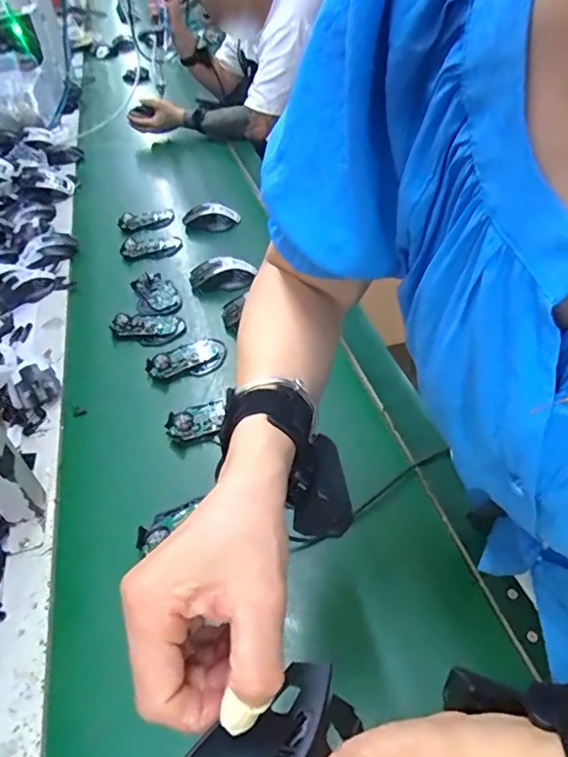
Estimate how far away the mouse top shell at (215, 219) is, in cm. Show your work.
Opposite edges: (182, 219), (241, 219)
Real span ≈ 11.9 cm
Apparent span = 241 - 182 = 59 px
Focal length ≈ 530 px
Depth = focal length * real span / apparent span = 530 * 11.9 / 59 = 106.9 cm
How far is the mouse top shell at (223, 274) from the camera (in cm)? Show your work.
Opposite edges: (189, 275), (257, 272)
Real span ≈ 11.5 cm
Apparent span = sqrt((257 - 189)^2 + (275 - 272)^2) = 68 px
Depth = focal length * real span / apparent span = 530 * 11.5 / 68 = 89.6 cm
